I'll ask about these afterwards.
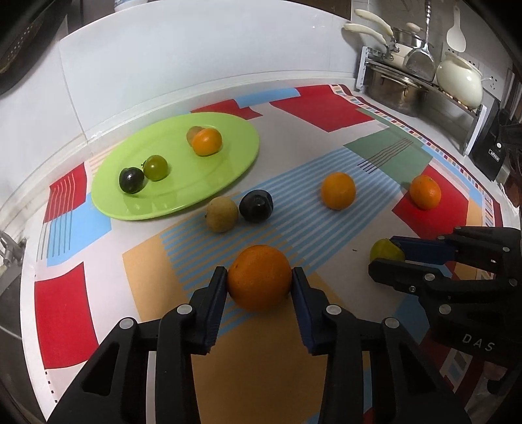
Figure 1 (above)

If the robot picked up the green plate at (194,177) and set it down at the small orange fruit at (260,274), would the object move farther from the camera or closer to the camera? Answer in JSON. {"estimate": "closer"}
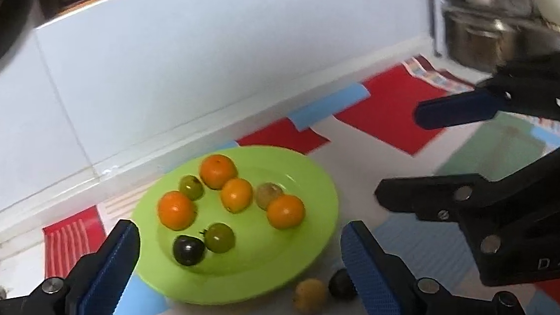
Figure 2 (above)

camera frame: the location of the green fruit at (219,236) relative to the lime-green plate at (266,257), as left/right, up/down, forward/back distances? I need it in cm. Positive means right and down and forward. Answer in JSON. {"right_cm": -4, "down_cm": -2, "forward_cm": 1}
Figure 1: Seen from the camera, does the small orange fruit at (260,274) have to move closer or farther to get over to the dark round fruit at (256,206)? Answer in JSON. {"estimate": "farther"}
